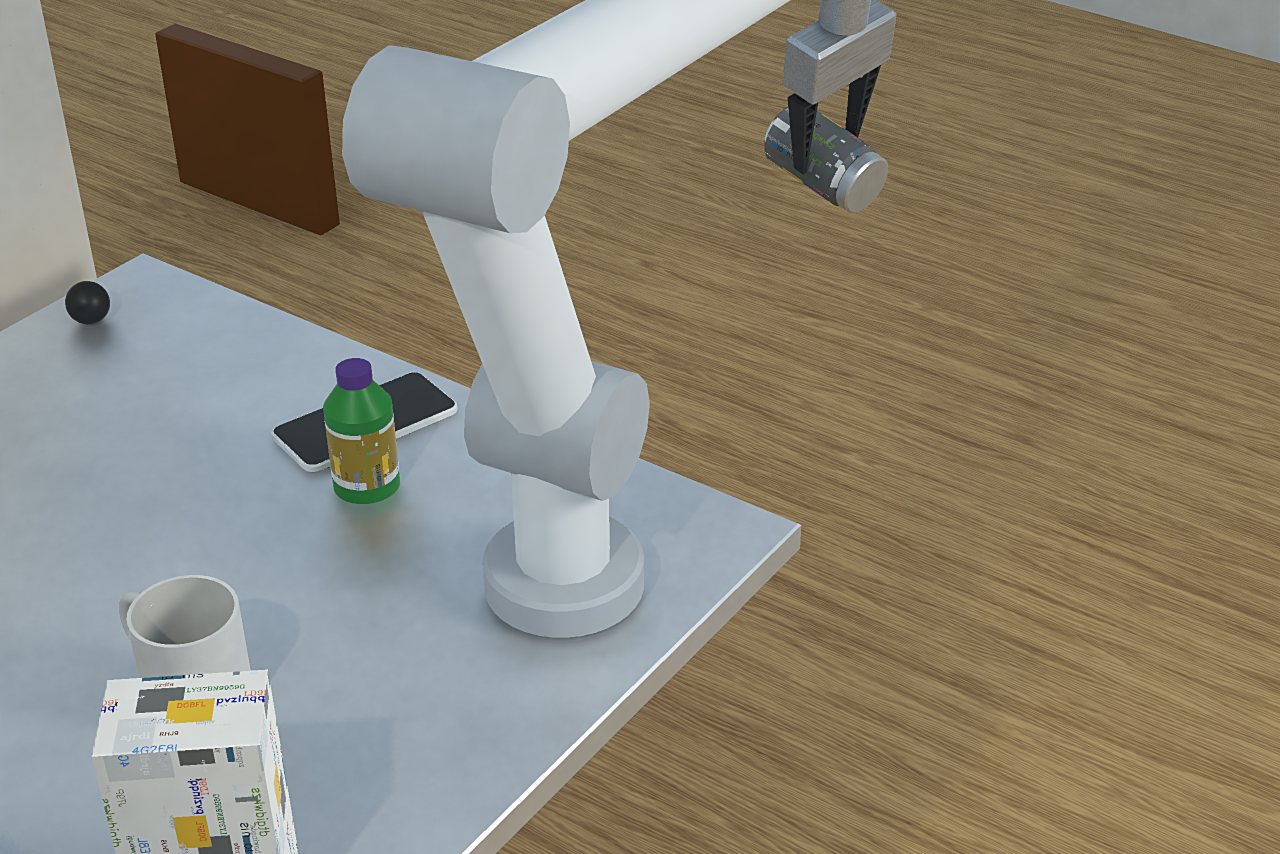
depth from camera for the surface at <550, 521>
1.42 meters
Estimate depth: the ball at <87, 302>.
1.81 meters
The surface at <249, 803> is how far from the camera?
1.16 meters
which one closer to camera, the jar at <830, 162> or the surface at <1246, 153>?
The jar at <830, 162>
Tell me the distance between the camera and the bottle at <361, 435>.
1.56 meters
